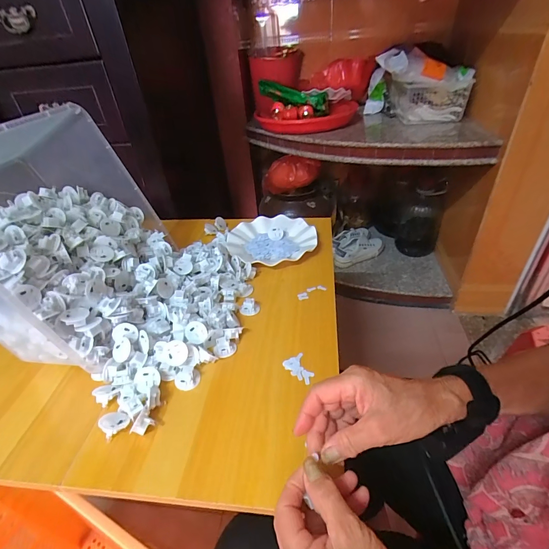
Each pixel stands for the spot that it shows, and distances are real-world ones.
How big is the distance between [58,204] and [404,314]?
1.116 meters

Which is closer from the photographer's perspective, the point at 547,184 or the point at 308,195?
the point at 547,184

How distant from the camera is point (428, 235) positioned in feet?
4.345

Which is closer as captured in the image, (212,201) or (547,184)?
(547,184)

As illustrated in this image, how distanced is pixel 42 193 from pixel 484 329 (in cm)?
129.1

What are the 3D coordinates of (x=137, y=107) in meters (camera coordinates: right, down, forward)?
(-0.441, -0.537, 1.045)

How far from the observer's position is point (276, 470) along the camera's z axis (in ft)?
1.113

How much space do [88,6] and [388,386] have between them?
89.9cm

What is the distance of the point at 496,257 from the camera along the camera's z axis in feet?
3.351

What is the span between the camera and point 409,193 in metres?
1.343

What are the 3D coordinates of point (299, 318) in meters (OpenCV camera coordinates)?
(0.039, 0.071, 0.519)

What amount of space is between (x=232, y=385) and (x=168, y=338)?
121 mm

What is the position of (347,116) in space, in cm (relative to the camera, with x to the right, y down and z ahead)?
(24.2, -52.5, 107.9)

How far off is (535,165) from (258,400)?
0.933 m

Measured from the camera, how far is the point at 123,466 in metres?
0.358

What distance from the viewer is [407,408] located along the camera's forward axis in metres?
0.281

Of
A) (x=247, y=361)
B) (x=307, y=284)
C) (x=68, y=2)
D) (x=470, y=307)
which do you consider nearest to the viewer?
(x=247, y=361)

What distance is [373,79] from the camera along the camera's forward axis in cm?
112.3

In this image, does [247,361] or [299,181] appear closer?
[247,361]

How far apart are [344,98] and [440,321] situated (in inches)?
34.01

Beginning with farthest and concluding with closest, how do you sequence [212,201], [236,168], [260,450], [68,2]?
[212,201]
[236,168]
[68,2]
[260,450]

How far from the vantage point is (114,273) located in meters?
0.489

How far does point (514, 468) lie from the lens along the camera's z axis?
0.306m
